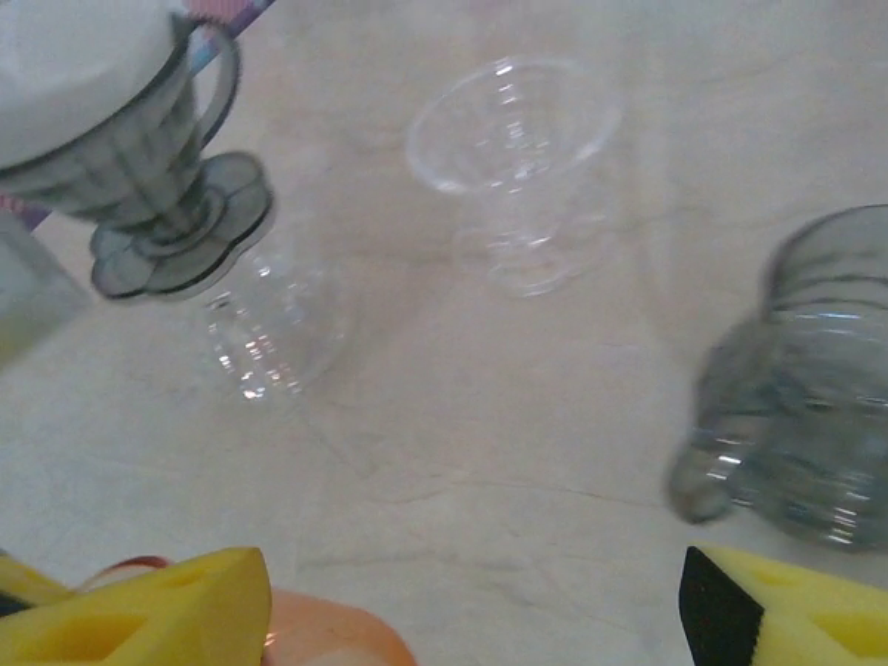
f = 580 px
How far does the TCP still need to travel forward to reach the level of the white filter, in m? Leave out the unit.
0.143

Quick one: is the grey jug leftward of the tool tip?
no

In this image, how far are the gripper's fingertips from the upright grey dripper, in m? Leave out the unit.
0.212

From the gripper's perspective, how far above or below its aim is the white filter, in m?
0.074 up

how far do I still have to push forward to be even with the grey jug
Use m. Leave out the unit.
0.078

